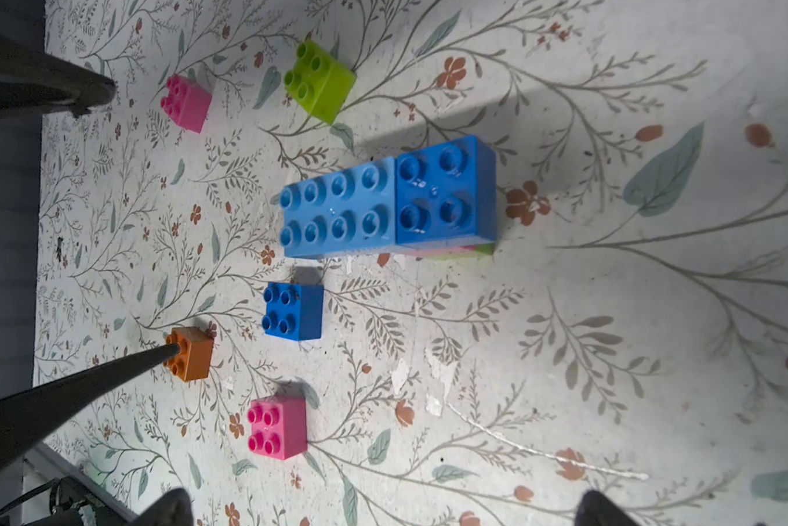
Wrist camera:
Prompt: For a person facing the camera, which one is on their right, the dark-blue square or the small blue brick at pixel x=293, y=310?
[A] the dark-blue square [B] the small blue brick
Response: [B] the small blue brick

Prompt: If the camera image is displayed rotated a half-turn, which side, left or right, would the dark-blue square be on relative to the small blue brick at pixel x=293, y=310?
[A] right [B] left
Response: [B] left

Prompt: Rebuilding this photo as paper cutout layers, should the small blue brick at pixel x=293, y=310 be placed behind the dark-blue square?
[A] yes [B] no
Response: [A] yes

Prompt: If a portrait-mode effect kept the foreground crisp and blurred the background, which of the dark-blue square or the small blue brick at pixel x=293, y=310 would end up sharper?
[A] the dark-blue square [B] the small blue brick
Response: [A] the dark-blue square

